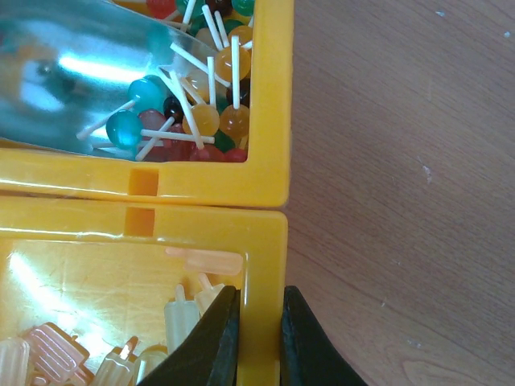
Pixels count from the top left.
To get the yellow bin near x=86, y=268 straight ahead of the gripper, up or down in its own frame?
down
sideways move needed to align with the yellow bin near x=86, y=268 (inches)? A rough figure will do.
left 3 inches
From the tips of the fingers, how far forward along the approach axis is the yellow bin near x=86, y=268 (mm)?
43 millimetres
